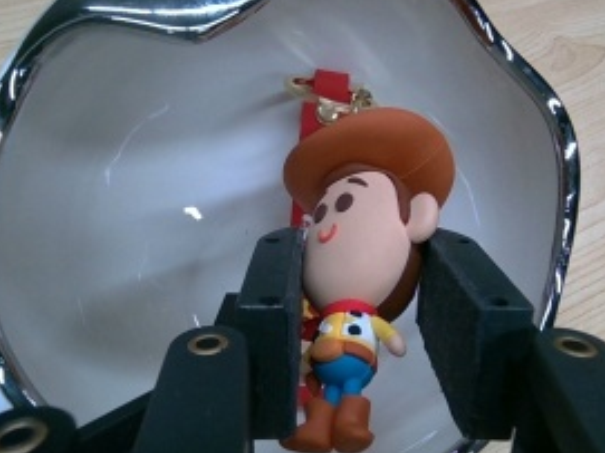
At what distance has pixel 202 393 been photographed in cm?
5.9

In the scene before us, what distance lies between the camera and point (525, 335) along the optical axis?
0.072 m

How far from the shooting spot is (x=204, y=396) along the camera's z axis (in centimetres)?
5.8

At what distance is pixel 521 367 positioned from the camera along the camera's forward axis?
73 mm

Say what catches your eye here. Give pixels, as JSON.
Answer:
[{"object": "chrome-rimmed bowl", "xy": [559, 197]}]

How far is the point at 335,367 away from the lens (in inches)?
3.33

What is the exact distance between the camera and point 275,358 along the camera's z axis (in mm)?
76

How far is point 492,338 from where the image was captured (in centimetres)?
7.3
